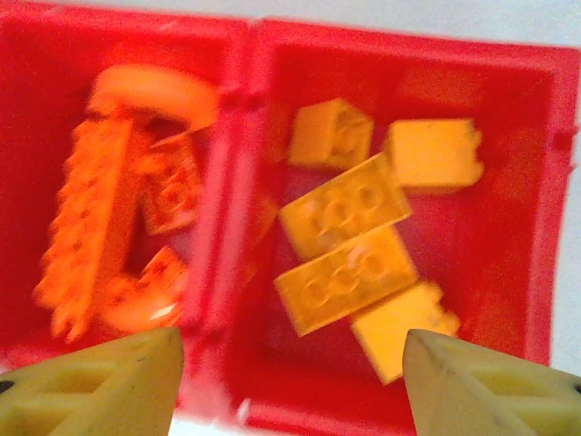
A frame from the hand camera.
> In a coordinate system for this image where y increases upward, would the yellow lego seen at x=331, y=136 get a higher y value than the small yellow plastic brick seen at x=369, y=267?
yes
> Which of the yellow lego seen at x=331, y=136 or the small yellow plastic brick seen at x=369, y=267 sits with a smaller gap to the image's lower border?
the small yellow plastic brick
